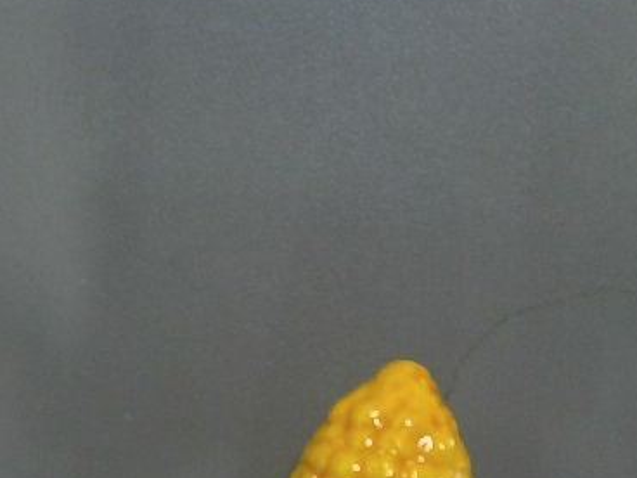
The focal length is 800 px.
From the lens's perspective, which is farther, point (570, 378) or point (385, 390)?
point (570, 378)

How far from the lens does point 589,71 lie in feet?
0.609

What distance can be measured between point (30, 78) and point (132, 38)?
2.5cm

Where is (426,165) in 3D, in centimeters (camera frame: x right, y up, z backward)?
(2.4, 1.7, -18.4)

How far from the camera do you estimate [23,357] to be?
178mm

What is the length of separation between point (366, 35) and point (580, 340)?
8.4cm

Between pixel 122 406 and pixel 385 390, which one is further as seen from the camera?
pixel 122 406

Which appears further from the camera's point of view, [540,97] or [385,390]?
[540,97]

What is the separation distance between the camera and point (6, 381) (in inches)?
7.01

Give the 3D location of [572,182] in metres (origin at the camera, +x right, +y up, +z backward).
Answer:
(0.057, 0.013, -0.185)

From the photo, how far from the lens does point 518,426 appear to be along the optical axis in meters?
0.184

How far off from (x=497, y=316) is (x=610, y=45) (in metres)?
0.066

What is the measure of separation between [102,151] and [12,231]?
28 millimetres

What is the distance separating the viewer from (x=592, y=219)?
0.185 m

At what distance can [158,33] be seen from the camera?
181mm

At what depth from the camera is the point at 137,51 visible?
0.180 m

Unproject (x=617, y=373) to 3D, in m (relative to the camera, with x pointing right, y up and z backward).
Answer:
(0.067, -0.030, -0.185)

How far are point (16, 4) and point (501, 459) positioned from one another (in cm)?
15.2

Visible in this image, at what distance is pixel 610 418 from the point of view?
0.185 meters

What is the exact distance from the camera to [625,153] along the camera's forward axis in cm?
18.6

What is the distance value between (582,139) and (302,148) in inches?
2.47
